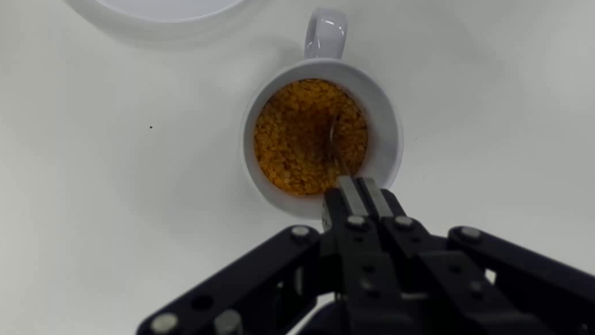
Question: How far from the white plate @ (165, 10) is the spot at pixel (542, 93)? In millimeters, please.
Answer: 299

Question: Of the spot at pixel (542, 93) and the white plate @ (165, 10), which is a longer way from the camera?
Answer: spot at pixel (542, 93)

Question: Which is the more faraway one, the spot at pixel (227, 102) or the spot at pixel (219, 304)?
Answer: spot at pixel (227, 102)

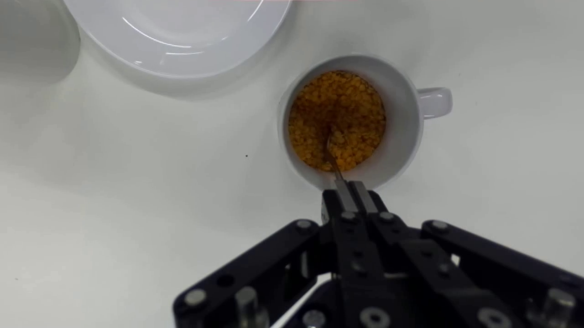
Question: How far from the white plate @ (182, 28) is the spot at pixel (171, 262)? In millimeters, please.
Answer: 217

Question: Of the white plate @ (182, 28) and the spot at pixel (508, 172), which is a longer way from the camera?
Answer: spot at pixel (508, 172)

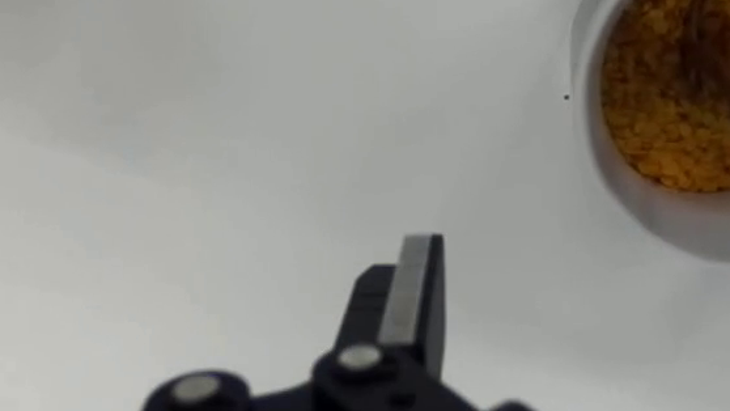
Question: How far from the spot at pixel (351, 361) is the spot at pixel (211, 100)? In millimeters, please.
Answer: 235

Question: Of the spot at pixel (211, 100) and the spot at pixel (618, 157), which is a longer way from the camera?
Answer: spot at pixel (211, 100)

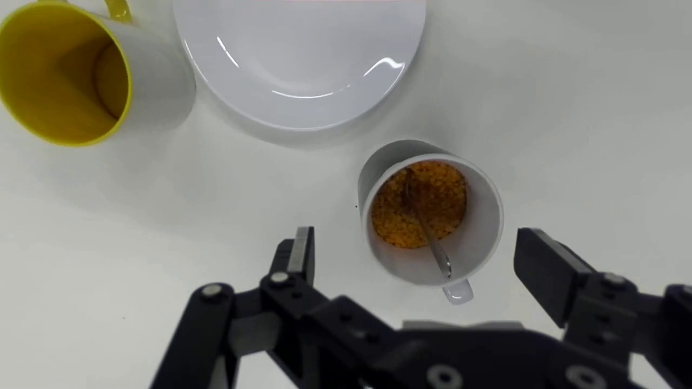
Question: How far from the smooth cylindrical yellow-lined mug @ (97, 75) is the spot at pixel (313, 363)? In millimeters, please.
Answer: 308

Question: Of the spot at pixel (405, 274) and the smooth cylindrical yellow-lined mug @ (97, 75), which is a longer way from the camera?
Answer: smooth cylindrical yellow-lined mug @ (97, 75)

